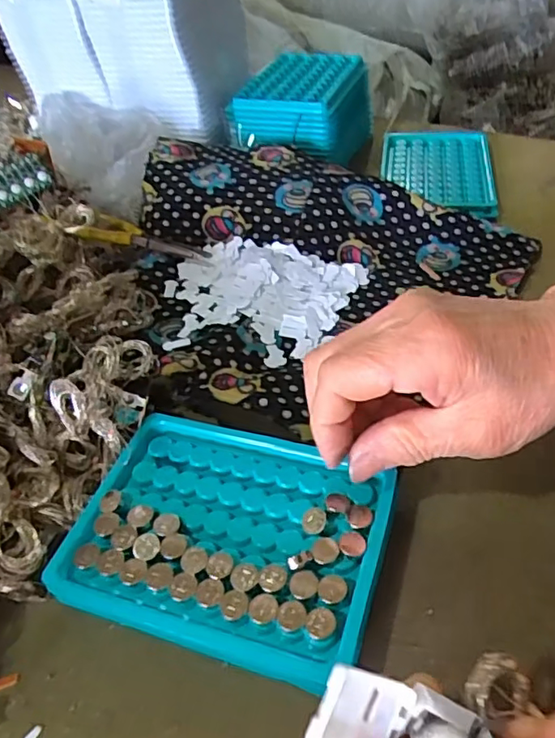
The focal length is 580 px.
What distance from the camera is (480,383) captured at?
0.675 ft

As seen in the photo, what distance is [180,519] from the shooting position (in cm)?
26.3

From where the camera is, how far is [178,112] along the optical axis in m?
0.501

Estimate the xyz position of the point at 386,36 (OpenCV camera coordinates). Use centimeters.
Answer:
(36.5, -111.1, 186.9)

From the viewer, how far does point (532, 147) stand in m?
0.529

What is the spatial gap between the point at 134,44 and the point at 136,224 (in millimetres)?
153

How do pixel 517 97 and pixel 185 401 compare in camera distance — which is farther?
pixel 517 97

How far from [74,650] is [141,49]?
17.28 inches

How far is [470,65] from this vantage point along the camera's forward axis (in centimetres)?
149.3

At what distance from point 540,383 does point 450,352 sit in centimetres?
4.0

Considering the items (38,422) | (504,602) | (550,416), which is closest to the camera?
(550,416)

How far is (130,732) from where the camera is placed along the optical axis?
226 mm

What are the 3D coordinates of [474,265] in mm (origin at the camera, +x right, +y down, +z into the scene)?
(141, -74, 402)

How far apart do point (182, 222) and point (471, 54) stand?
55.00 inches

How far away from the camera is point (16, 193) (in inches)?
15.59

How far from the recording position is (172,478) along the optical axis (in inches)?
11.08

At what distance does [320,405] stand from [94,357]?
162mm

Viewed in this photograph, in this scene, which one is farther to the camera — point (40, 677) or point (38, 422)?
point (38, 422)

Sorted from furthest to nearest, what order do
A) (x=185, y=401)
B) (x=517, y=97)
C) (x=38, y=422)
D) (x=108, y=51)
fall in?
(x=517, y=97) > (x=108, y=51) > (x=185, y=401) > (x=38, y=422)

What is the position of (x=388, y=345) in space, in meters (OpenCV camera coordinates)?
(0.041, -0.009, 0.212)

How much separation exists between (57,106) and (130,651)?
1.499 ft

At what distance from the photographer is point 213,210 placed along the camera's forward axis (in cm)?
42.6

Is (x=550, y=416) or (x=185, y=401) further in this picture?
(x=185, y=401)
